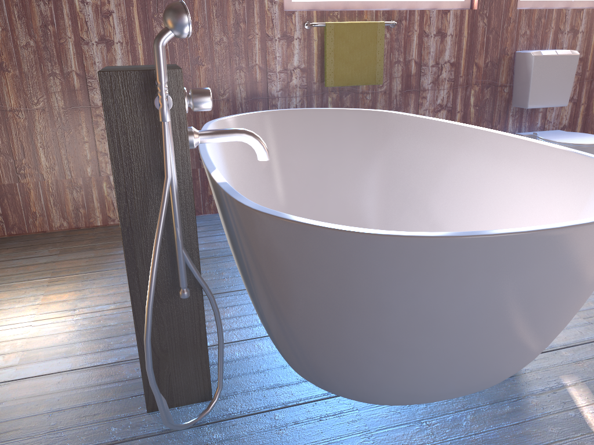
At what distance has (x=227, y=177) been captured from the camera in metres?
2.42

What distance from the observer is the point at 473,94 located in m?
3.43

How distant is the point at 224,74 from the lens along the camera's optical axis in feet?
9.72

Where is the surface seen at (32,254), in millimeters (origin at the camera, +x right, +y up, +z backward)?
(-1354, -165, -2635)

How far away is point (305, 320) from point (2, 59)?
2.33 m

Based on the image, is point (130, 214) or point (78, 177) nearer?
point (130, 214)

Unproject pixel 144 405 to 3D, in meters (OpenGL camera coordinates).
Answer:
(-0.45, -0.54, -1.52)

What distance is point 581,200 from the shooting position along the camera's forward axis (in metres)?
1.59

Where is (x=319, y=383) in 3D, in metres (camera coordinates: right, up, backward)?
(0.07, -0.46, -1.47)

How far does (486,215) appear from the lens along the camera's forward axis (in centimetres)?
202

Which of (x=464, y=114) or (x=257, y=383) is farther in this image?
(x=464, y=114)

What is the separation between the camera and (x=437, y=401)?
1446 millimetres

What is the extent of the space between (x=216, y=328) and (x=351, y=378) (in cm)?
73

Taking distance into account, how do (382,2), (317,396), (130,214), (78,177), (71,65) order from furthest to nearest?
1. (382,2)
2. (78,177)
3. (71,65)
4. (317,396)
5. (130,214)

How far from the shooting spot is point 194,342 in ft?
4.79

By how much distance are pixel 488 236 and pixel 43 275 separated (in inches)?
82.9

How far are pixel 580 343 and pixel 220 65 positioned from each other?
7.41 feet

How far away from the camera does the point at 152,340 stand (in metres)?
1.42

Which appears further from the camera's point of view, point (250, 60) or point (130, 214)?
point (250, 60)

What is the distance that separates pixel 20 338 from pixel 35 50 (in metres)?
1.58

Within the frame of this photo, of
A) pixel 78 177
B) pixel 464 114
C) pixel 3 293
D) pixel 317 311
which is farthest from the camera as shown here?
pixel 464 114

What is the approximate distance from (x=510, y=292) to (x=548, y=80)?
2.75 metres

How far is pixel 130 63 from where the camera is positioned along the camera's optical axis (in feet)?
9.24
